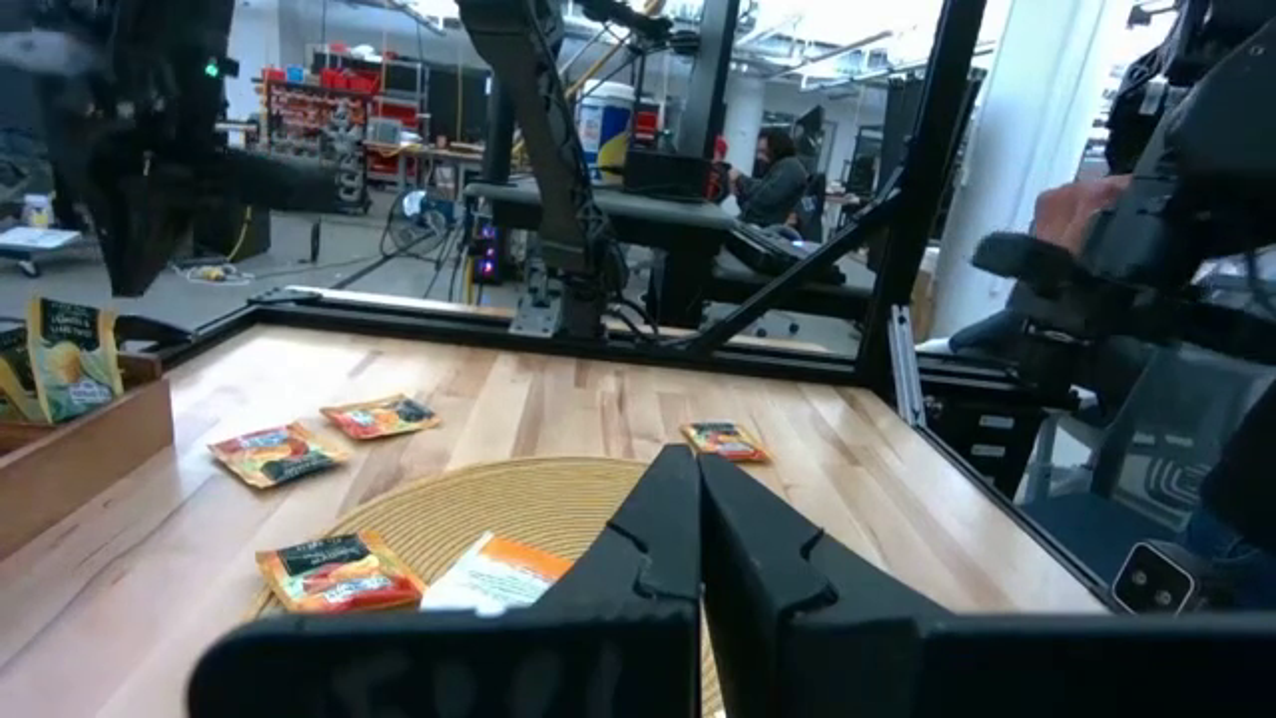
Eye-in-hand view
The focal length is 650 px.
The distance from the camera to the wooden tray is 394 millimetres.
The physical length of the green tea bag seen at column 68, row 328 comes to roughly 74 millimetres.
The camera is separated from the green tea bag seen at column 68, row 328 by 428 millimetres.
